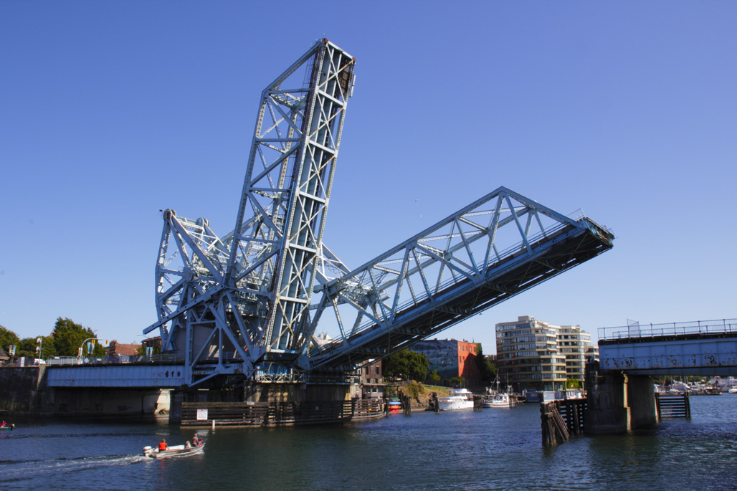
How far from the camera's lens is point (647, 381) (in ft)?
145

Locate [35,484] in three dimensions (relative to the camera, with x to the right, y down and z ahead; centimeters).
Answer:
(-1297, 930, 2272)

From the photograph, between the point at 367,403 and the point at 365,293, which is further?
the point at 367,403

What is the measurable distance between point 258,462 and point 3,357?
208 feet

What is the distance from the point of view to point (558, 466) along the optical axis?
25.7 meters

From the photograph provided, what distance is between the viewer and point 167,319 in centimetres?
5109

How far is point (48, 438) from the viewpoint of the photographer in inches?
1523

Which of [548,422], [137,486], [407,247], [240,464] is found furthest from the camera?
[407,247]

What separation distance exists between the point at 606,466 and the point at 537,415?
45110mm

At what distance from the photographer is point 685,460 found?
87.6ft

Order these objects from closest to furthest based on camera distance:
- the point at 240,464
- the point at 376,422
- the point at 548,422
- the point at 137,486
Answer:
the point at 137,486 → the point at 240,464 → the point at 548,422 → the point at 376,422

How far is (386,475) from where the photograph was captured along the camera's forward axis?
24.2 metres

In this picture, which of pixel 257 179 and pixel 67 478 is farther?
pixel 257 179

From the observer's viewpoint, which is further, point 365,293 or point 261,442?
point 365,293

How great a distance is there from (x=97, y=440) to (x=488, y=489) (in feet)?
91.5

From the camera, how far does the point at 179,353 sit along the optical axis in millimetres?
51500

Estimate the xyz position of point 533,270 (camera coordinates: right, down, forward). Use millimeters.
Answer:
(10520, 1597, 37125)

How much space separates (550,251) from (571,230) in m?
1.73

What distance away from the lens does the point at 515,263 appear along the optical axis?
3547 cm

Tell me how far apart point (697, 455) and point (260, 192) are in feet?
109

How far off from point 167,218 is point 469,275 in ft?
96.9

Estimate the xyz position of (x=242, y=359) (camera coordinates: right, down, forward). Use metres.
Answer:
(-10.05, 9.10, 46.56)

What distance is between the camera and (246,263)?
4738cm
